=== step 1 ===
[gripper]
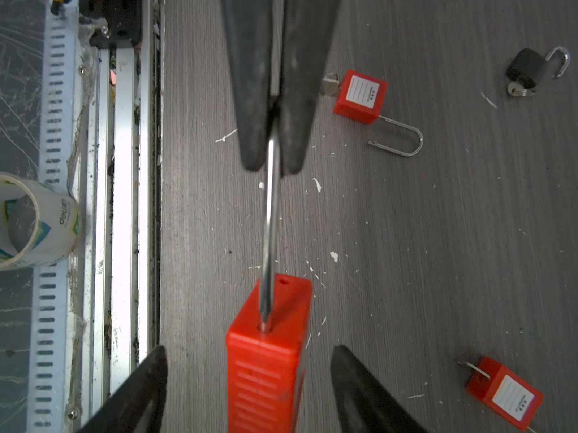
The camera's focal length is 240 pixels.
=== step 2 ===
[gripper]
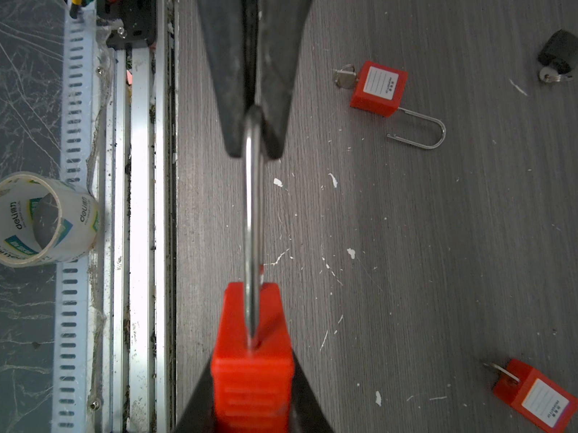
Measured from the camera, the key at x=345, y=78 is 28.0 centimetres away.
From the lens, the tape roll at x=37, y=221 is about 23.9 centimetres away.
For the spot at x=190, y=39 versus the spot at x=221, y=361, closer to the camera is the spot at x=221, y=361.
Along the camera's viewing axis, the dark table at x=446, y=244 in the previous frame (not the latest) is 29.1 centimetres out.
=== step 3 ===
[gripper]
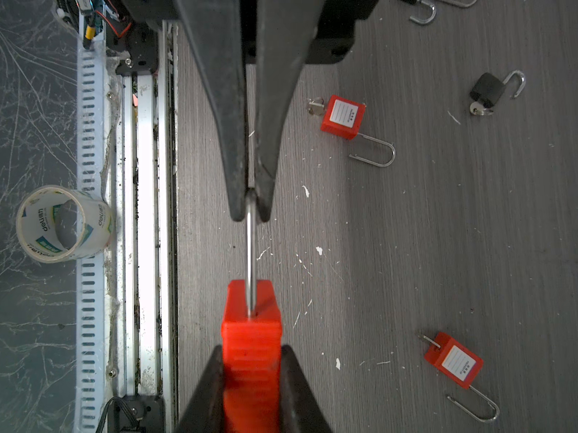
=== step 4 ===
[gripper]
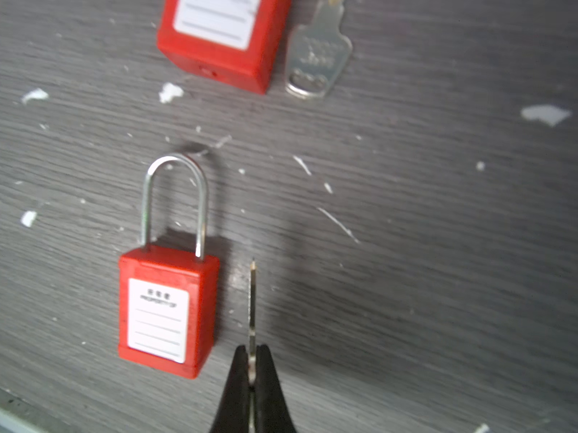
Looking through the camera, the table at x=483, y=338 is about 10.6 centimetres away.
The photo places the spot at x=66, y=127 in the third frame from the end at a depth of 25.3 centimetres.
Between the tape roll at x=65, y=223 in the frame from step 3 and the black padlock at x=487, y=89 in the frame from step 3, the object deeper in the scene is the black padlock.
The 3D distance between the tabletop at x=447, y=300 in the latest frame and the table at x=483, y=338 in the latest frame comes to 1.9 centimetres.
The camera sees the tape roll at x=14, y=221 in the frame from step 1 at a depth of 22.6 centimetres.
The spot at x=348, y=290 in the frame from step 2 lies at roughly 26.6 centimetres from the camera.
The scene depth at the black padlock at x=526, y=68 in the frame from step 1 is 30.8 centimetres.
